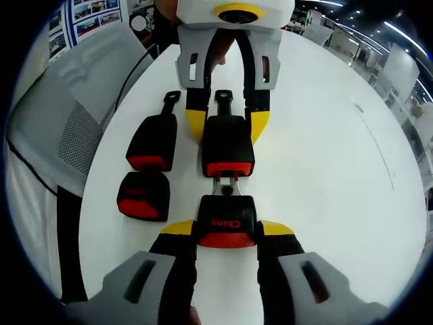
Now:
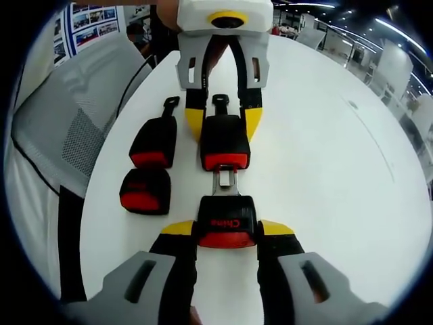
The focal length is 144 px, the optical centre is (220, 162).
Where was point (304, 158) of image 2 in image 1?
[308, 165]
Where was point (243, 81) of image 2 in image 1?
[250, 81]
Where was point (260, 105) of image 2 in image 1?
[267, 109]
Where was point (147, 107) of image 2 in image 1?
[147, 101]
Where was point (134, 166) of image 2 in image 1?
[131, 169]
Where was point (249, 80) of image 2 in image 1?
[258, 81]
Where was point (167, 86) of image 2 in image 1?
[167, 79]
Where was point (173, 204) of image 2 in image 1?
[172, 208]
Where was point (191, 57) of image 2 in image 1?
[192, 53]
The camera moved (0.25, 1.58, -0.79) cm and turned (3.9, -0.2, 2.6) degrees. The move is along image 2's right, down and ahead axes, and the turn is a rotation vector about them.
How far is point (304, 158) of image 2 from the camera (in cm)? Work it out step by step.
In image 1: (308, 165)
Lens distortion: too large to triangulate
Estimated depth ≈ 17.0 cm
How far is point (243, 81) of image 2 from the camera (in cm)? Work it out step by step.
In image 1: (250, 81)
Lens distortion: too large to triangulate
Estimated depth ≈ 13.3 cm
